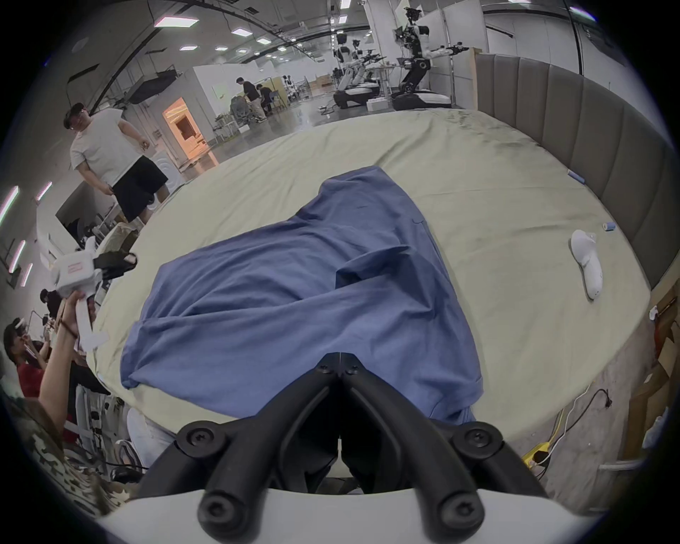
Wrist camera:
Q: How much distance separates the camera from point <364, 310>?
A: 21.7cm
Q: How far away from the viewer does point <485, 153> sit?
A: 39.0cm
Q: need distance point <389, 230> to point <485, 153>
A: 42.5cm
